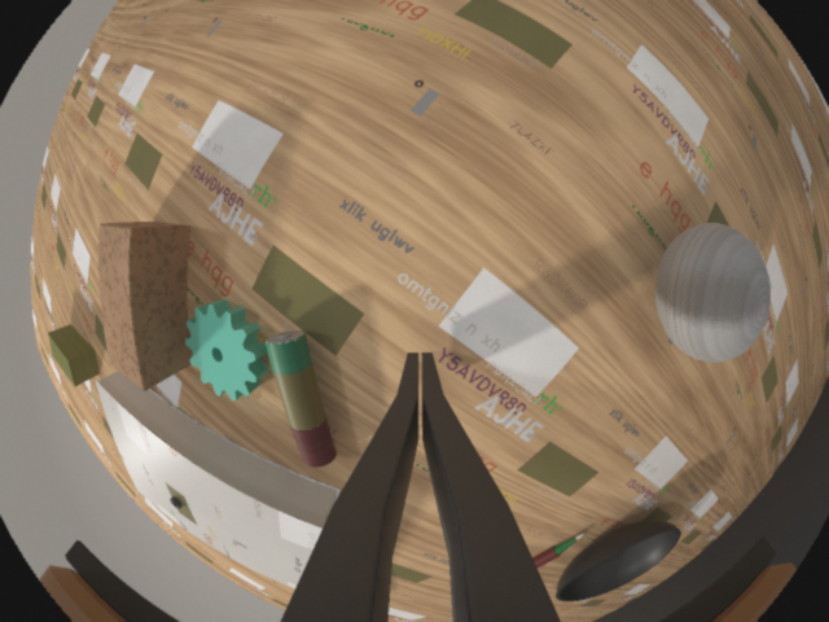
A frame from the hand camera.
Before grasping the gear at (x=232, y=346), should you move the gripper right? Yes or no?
No
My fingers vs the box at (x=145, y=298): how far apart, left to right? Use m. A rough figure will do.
0.13 left
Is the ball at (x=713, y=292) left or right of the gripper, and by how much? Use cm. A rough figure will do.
10 right
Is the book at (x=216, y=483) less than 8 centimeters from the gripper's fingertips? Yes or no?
No
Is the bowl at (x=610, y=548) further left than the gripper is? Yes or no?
No
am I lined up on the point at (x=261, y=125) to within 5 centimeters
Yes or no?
No
